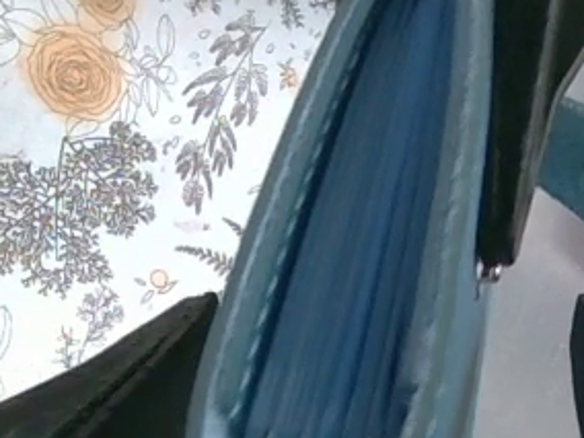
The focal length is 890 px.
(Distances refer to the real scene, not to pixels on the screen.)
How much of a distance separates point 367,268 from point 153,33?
32.2 centimetres

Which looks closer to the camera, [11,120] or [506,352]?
[11,120]

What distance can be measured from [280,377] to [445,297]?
20 millimetres

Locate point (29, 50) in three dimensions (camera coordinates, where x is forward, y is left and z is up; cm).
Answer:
(36.8, 10.2, 6.7)

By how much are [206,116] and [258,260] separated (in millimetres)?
315

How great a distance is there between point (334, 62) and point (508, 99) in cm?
2.2

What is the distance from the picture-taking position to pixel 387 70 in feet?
0.348

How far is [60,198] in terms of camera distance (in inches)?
14.21

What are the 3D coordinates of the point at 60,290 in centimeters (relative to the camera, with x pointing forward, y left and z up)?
(35.1, 8.6, -2.7)

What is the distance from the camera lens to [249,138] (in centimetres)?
42.2

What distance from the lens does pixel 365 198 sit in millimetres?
103

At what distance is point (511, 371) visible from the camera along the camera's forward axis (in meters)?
0.486

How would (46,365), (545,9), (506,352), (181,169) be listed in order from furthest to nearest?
1. (506,352)
2. (181,169)
3. (46,365)
4. (545,9)

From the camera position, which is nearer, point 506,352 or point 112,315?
point 112,315

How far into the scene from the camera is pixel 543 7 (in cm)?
10.2

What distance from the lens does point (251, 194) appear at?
41.4 centimetres

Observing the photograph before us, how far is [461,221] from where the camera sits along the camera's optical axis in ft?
0.322

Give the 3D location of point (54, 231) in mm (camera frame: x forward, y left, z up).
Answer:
(356, 90, -5)

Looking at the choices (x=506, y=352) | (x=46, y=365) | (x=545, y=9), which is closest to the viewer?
(x=545, y=9)

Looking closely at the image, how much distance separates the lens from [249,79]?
0.430m

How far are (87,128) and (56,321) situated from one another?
0.262 ft

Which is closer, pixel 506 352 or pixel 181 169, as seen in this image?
pixel 181 169

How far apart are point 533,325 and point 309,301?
43.5 centimetres
